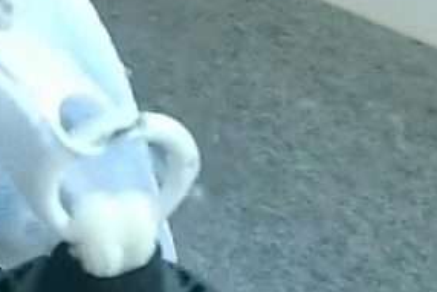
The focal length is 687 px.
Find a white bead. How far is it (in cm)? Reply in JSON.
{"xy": [107, 228], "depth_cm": 11.1}
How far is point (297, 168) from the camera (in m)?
0.348
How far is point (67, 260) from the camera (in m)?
0.116
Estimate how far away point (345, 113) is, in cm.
38.7
